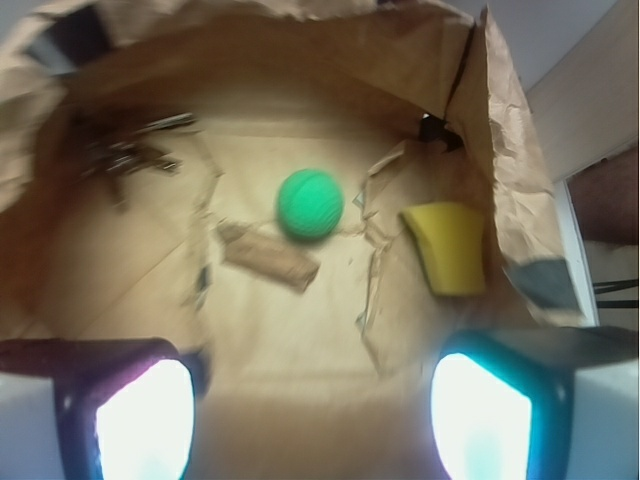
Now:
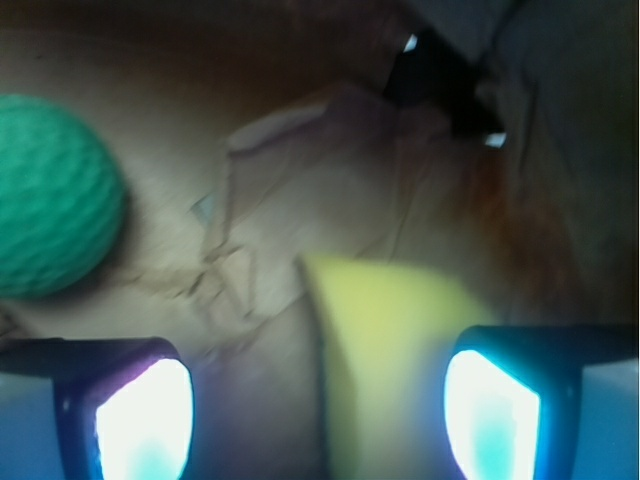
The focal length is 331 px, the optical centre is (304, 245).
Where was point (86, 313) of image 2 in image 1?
[327, 245]
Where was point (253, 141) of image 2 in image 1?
[377, 169]
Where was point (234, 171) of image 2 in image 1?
[369, 182]
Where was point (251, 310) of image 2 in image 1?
[387, 235]
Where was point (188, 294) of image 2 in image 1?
[361, 233]
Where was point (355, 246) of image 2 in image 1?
[421, 204]
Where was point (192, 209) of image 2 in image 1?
[353, 201]
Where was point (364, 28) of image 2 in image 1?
[406, 111]
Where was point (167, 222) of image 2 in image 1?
[346, 207]
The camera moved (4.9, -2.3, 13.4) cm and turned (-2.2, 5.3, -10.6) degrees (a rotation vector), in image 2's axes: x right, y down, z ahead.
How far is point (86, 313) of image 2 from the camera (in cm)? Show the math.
In image 1: (327, 245)
Lens distortion: too large to triangulate
Estimated depth ≈ 7.8 cm
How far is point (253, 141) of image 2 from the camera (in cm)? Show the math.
In image 1: (377, 169)
Lens distortion: small
With the camera's turn undone = (377, 169) rotated by (2.2, -5.3, 10.6) degrees = (360, 169)
Shift in x = 360 − 253 = 107 px
Pixels from centre = 360 − 304 = 56 px
Depth = (focal length × move right − pixels from centre × move ahead) ÷ shift = (331 × 4.9 − 56 × 13.4) ÷ 107 = (1621.9 − 750.4) ÷ 107 = 871.5 ÷ 107 = 8.1 cm
